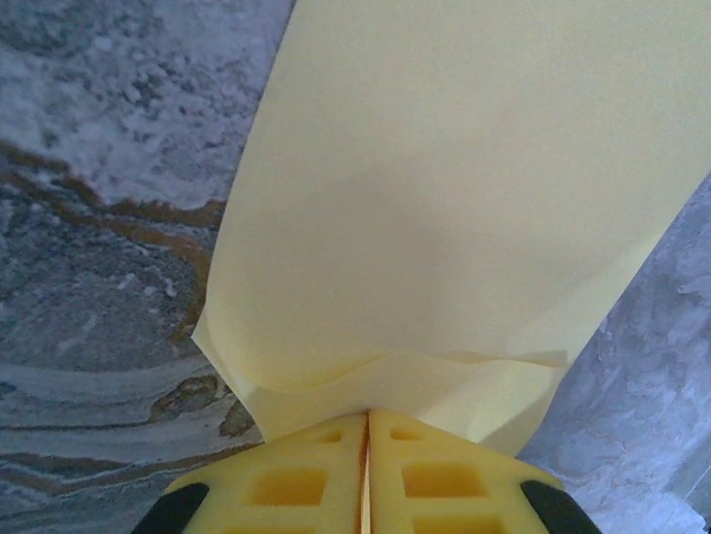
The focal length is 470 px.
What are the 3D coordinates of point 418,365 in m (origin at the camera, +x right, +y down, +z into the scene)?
(0.012, 0.019, 0.091)

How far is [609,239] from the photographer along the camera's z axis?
10.5cm

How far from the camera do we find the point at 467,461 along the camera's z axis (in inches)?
2.73

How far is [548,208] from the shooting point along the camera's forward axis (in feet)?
0.290

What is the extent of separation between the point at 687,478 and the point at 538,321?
25.1 cm

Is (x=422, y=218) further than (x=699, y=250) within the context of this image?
No

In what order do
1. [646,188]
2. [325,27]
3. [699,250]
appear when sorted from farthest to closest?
[699,250] > [646,188] > [325,27]

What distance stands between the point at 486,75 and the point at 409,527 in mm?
61

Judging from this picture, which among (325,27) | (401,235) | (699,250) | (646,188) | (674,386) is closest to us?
(325,27)

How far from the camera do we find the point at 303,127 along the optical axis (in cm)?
5.7

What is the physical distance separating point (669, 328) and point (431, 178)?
12.2 centimetres

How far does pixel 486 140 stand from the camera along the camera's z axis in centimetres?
7.3

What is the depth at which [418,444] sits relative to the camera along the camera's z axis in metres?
0.074

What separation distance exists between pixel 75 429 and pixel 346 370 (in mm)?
42

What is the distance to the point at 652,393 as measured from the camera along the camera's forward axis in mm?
169

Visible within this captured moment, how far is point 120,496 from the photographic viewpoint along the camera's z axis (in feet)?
0.232

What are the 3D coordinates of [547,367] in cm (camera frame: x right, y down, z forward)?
(4.9, 2.6, 11.8)

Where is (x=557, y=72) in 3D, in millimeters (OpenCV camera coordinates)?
(32, -31, 73)

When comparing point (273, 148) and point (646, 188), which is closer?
point (273, 148)

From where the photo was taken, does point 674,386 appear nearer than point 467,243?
No

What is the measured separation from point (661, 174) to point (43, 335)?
0.120 m

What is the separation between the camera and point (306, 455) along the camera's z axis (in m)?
0.071

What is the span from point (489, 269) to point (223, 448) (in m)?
0.057
